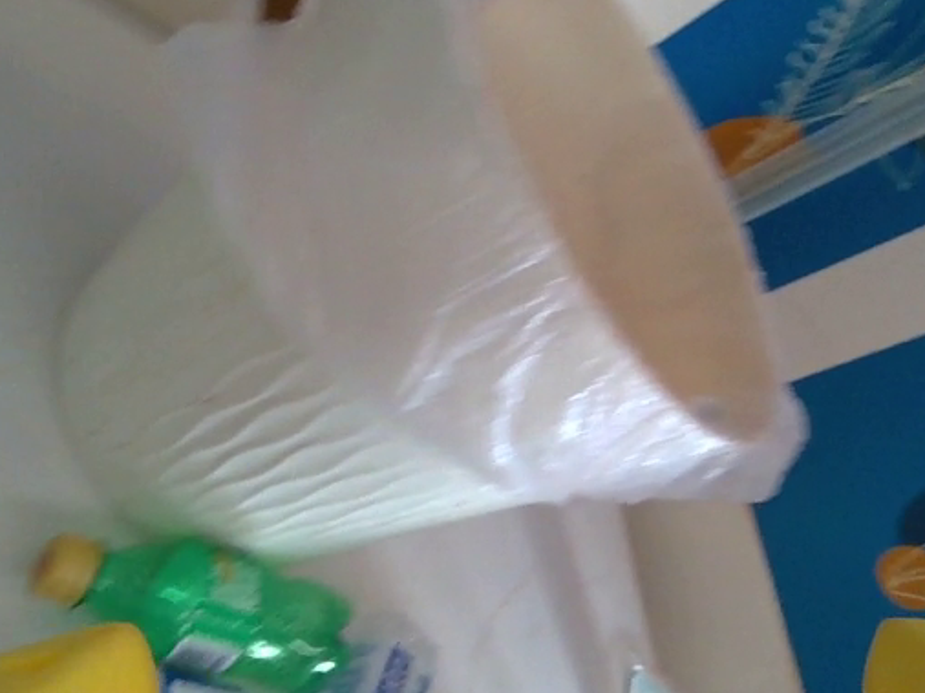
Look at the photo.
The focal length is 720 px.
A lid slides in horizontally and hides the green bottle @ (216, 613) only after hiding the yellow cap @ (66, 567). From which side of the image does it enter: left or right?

left

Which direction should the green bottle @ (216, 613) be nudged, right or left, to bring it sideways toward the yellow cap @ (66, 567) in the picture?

left

